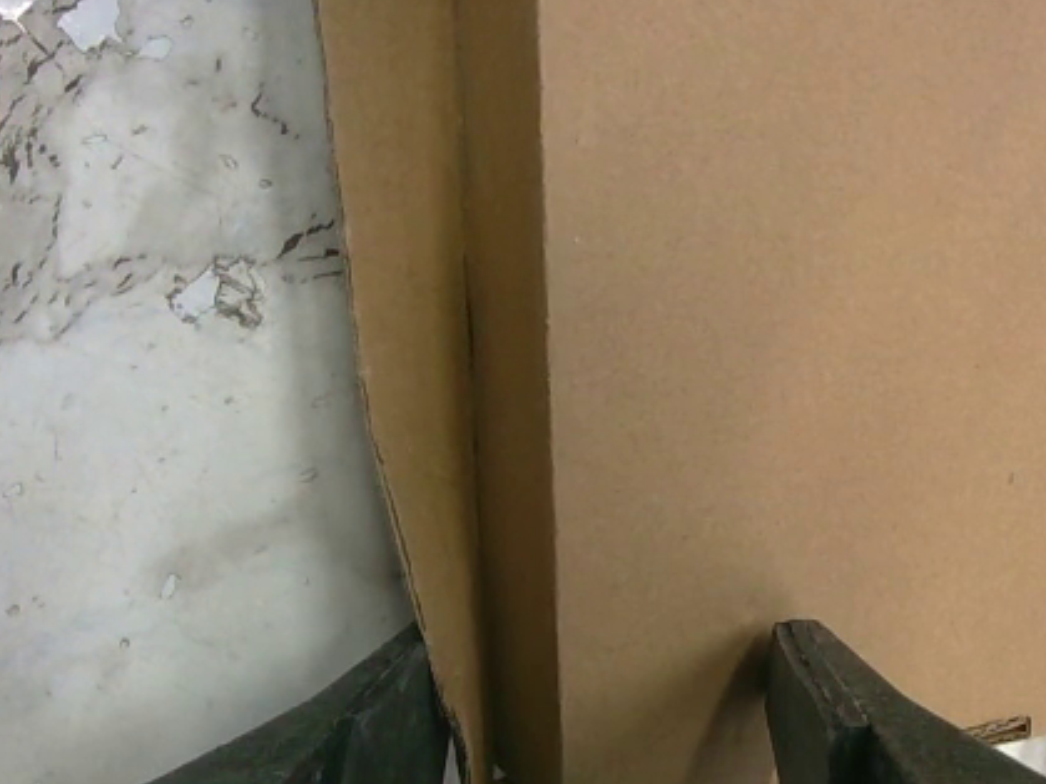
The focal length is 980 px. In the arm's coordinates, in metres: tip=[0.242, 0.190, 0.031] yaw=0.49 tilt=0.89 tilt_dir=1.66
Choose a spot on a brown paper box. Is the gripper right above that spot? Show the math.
Brown paper box: pixel (768, 307)
Spot straight below the gripper: (609, 637)
Error right in the picture ~ 0.021 m
Error up in the picture ~ 0.049 m
Picture right, in the arm's axes = (cos(yaw), sin(yaw)) = (cos(0.49), sin(0.49)) = (0.882, 0.471)
Picture up, in the arm's axes = (-sin(yaw), cos(yaw)) = (-0.471, 0.882)
Move = error right * picture right + error up * picture up = 0.021 * (0.882, 0.471) + 0.049 * (-0.471, 0.882) = (-0.005, 0.053) m
Goal = tip + move = (0.242, 0.190) + (-0.005, 0.053) = (0.237, 0.243) m
Distance to move = sqrt((-0.005)**2 + 0.053**2) = 0.053 m
Lined up (within 0.02 m)? 0.053 >= 0.02, so no
